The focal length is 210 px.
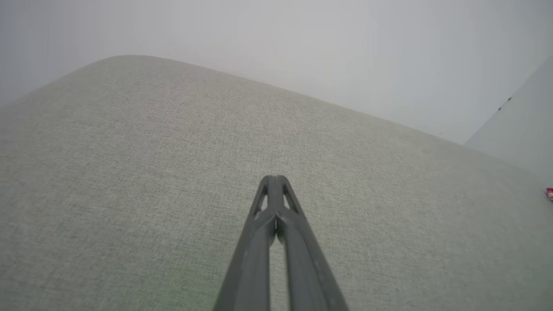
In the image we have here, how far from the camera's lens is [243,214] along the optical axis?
0.182 metres

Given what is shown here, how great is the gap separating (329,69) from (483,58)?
378 millimetres

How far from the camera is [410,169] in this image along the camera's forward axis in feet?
0.914

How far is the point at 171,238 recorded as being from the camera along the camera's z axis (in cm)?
15.6

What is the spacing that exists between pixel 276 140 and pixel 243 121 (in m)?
0.053

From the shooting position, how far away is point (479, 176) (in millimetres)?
312

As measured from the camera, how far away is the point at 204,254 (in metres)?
0.154

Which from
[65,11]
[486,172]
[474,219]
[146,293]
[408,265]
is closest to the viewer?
[146,293]

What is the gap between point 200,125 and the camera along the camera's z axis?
10.03 inches

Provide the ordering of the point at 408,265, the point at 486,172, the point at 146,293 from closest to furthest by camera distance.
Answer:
the point at 146,293 → the point at 408,265 → the point at 486,172

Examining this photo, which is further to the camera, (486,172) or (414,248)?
(486,172)

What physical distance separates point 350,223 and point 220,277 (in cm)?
12.4

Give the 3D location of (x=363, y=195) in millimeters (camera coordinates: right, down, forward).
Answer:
(98, 50, 228)

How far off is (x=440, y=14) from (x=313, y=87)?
0.313 m

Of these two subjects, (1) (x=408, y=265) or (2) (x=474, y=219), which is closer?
(1) (x=408, y=265)

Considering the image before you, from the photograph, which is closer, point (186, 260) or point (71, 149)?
point (186, 260)

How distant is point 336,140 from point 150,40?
47.9 centimetres

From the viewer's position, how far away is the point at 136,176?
0.605 feet

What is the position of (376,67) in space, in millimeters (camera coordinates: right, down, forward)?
(259, -206, 521)

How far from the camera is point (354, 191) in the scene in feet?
0.753

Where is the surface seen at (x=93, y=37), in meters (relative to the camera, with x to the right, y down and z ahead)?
(-0.406, -0.255, 0.464)

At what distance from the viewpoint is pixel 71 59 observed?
0.488 meters

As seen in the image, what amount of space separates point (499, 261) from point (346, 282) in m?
0.183
